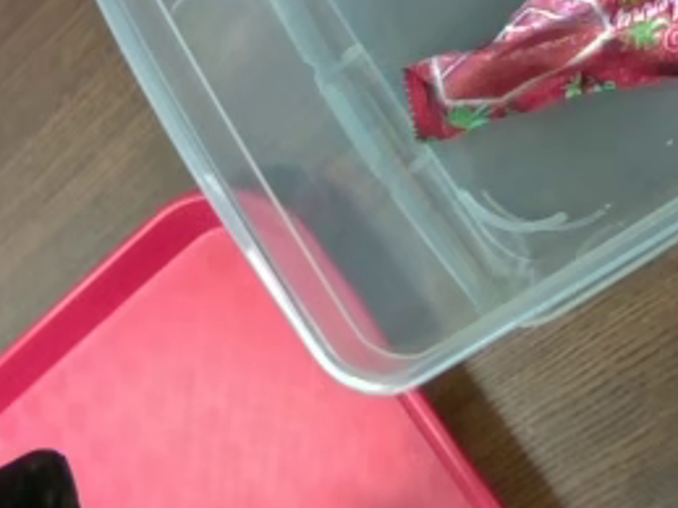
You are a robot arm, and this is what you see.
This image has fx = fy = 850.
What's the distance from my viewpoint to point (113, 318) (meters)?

In camera coordinates, point (113, 318) has a depth of 0.371 m.

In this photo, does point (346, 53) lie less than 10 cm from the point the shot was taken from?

nope

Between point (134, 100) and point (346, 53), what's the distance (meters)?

The real-world distance between point (134, 100) and point (346, 53) is approximately 0.099 m.

